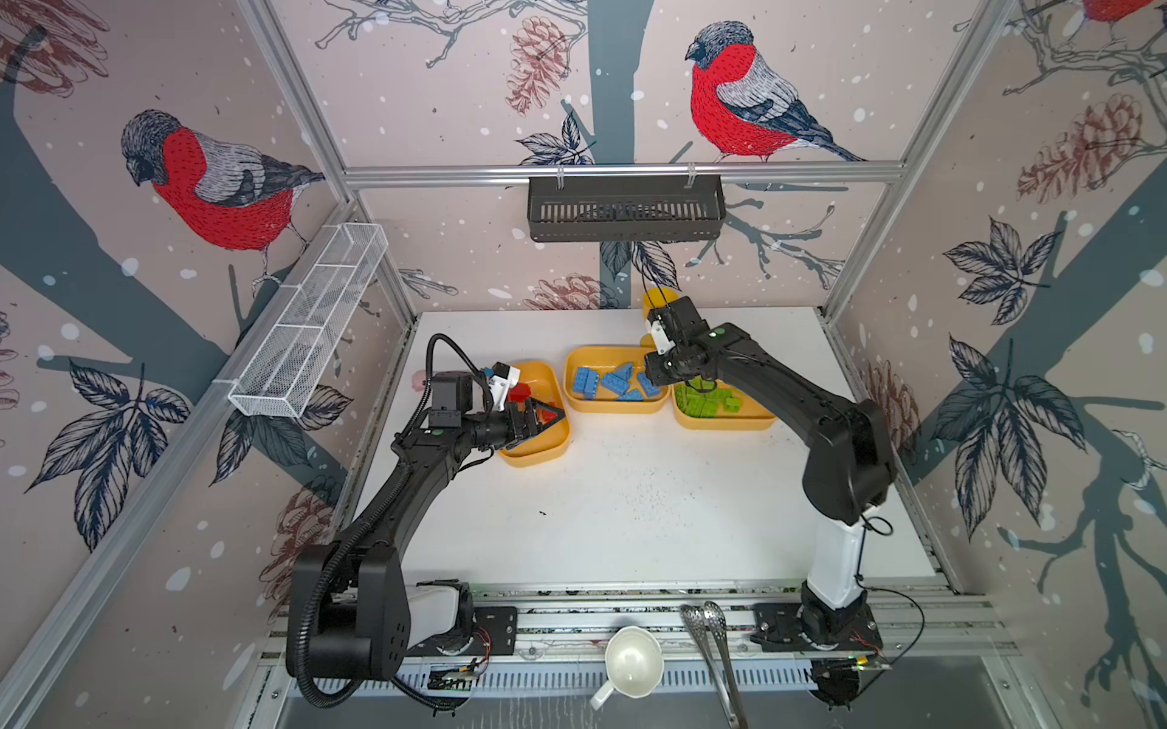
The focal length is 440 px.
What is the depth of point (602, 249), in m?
1.153
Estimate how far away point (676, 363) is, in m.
0.774
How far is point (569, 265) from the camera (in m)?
1.187
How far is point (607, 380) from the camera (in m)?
1.078
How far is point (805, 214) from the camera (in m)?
1.070
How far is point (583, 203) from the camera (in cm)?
98.0
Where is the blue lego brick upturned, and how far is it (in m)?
(586, 379), 1.068 m
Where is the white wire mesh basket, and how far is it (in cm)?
(327, 284), 87.2 cm
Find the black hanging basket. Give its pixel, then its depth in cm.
(691, 207), 97.9 cm
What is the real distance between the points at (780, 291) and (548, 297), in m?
0.656
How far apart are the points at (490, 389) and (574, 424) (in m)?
0.300
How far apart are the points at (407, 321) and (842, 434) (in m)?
1.152
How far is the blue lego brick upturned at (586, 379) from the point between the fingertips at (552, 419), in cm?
25.9
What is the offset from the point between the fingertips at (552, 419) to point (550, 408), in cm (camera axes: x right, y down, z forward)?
0.3, -2.7, -5.2
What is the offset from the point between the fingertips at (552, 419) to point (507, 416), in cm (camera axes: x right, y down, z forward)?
-6.8, -1.7, -7.6
